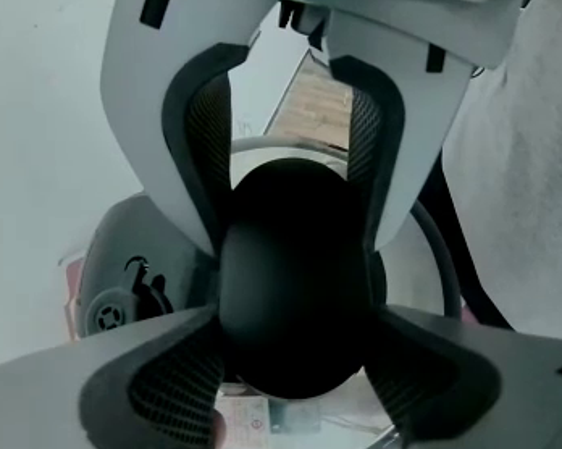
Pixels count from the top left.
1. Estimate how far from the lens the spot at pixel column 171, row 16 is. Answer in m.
0.052 m
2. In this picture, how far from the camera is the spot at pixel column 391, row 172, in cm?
9.3 cm
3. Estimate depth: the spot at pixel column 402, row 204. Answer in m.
0.103 m
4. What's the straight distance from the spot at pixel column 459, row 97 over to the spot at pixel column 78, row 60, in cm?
45.4 cm
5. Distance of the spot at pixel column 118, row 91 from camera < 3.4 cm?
no
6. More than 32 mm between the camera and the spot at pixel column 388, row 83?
yes
